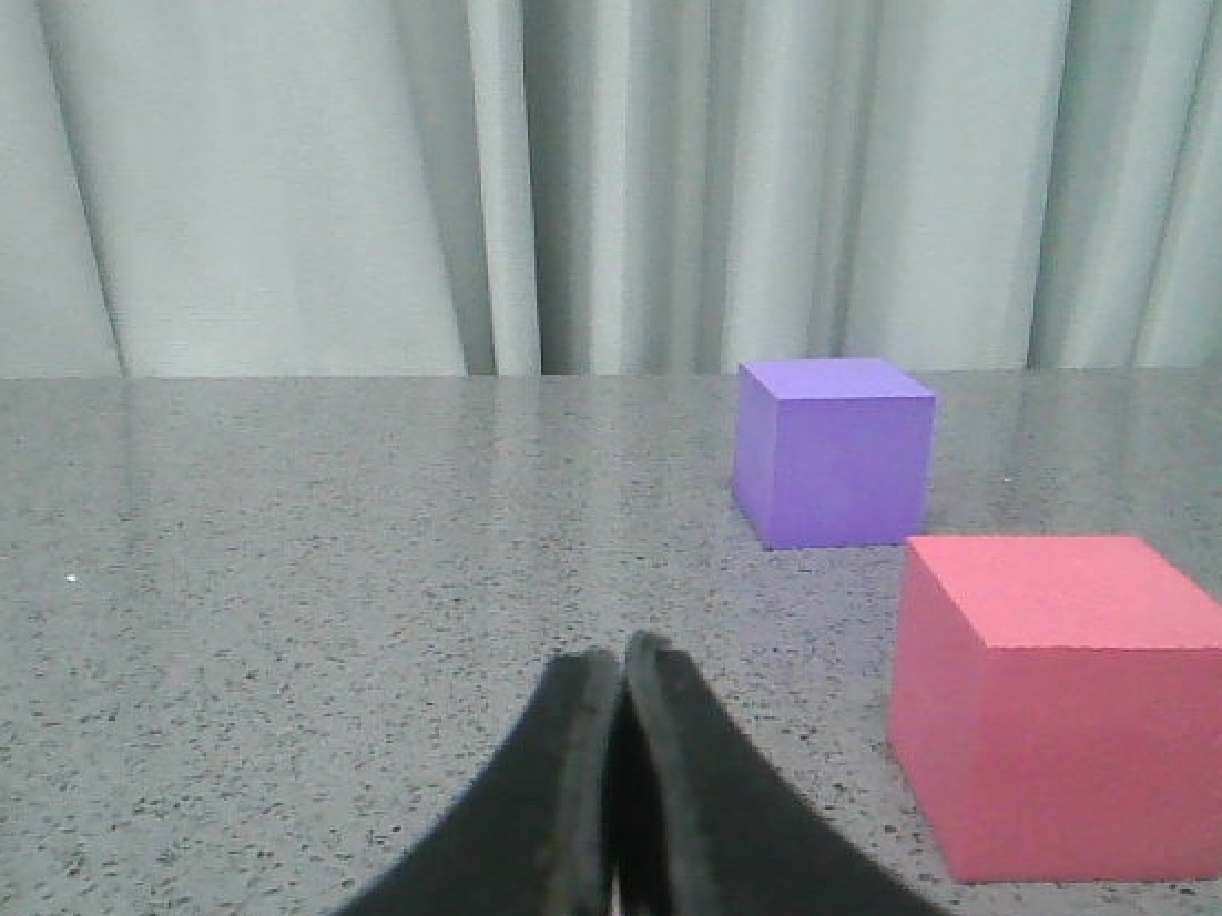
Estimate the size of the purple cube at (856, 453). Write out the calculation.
Actual size ≈ 7.9 cm
Opposite edges: (735, 453), (928, 453)
Size in the image = 928 − 735 = 193 px
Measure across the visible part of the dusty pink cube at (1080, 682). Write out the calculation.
Actual size ≈ 8.0 cm
Opposite edges: (1080, 537), (1080, 879)
Size in the image = 879 − 537 = 342 px
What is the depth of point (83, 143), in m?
0.599
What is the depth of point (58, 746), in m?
0.286
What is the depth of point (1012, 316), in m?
0.677
